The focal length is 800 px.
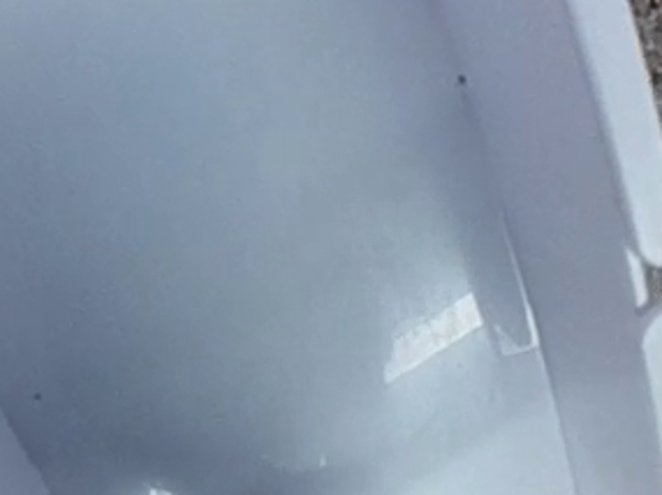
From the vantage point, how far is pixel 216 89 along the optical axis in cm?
9.9

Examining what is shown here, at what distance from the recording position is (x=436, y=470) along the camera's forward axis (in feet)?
0.391

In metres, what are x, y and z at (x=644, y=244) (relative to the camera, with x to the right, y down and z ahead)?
(0.030, -0.001, 0.071)

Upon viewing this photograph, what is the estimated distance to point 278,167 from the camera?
4.04 inches

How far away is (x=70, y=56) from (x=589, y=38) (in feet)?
0.206

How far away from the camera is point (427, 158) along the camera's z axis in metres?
0.105

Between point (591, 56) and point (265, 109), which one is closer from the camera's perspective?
point (591, 56)

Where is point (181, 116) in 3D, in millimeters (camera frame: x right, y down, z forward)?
(-19, -17, 99)

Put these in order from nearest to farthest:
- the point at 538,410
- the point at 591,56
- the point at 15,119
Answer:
1. the point at 591,56
2. the point at 15,119
3. the point at 538,410

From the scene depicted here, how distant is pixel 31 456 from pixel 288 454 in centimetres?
3.8

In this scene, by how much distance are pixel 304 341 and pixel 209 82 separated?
0.038m

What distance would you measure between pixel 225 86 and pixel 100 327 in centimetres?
3.7

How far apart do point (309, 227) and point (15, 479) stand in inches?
2.16

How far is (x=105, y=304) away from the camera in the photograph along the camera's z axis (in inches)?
4.11

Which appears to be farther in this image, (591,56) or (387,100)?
(387,100)

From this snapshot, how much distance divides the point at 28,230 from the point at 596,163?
7.1 centimetres

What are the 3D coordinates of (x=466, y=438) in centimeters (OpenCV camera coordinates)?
(2.1, 2.9, 11.8)

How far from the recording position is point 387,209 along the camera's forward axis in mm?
106

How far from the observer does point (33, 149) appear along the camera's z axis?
97 millimetres

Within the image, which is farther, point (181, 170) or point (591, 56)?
point (181, 170)

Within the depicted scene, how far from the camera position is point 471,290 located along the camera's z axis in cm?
11.2

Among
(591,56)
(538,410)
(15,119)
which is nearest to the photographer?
(591,56)

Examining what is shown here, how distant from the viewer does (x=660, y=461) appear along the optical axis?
0.080 m
